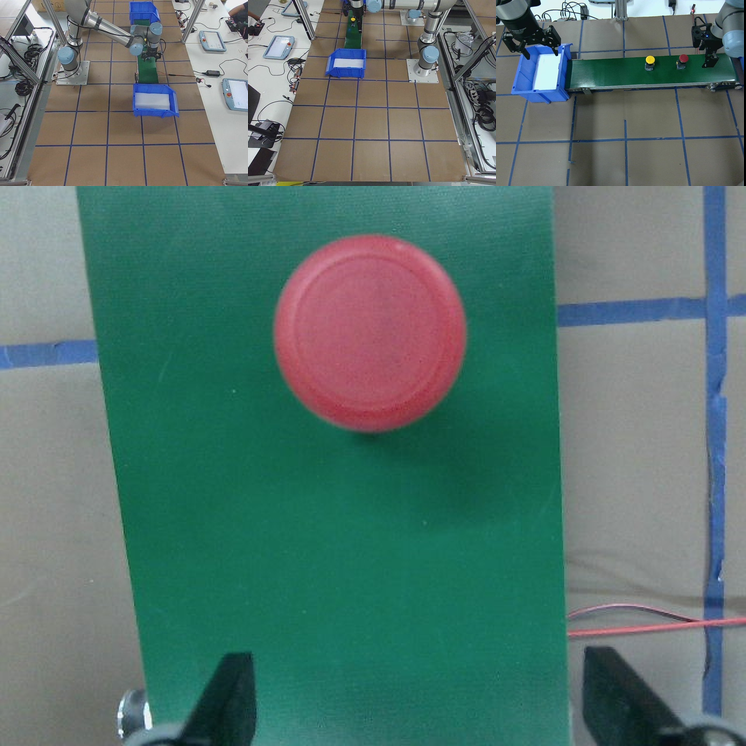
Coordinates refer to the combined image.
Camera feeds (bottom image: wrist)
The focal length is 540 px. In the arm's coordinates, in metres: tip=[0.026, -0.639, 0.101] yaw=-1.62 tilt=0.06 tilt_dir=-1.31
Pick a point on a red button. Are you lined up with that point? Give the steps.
Red button: pixel (371, 330)
Where the gripper would land: (405, 627)
Offset right in the image ≈ -0.013 m
Offset up in the image ≈ 0.093 m
Image right, in the arm's axes = (cos(yaw), sin(yaw)) = (cos(-1.62), sin(-1.62)) = (-0.049, -0.999)
Image up, in the arm's axes = (-sin(yaw), cos(yaw)) = (0.999, -0.049)
Move = offset right × image right + offset up × image up = -0.013 × (-0.049, -0.999) + 0.093 × (0.999, -0.049) = (0.094, 0.008) m
Target = tip + move = (0.026, -0.639) + (0.094, 0.008) = (0.120, -0.631) m
Distance to move = √(0.094² + 0.008²) = 0.094 m
Lined up (within 0.02 m)? 0.094 ≥ 0.02, so no
